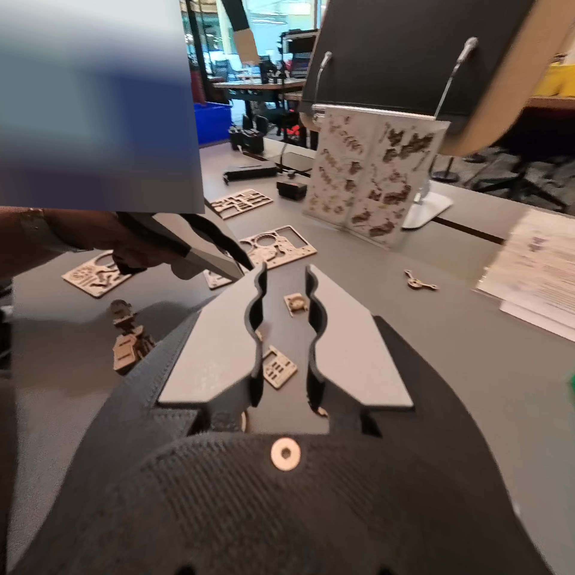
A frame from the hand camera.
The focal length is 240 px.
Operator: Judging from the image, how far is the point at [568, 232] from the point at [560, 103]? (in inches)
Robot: 47.1
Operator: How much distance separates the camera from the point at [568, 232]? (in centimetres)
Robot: 37.3
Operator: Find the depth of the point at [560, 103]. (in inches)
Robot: 40.3
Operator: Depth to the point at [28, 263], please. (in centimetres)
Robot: 25.3
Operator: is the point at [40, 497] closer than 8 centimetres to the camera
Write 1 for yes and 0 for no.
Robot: 0
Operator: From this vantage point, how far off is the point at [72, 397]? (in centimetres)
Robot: 22.1
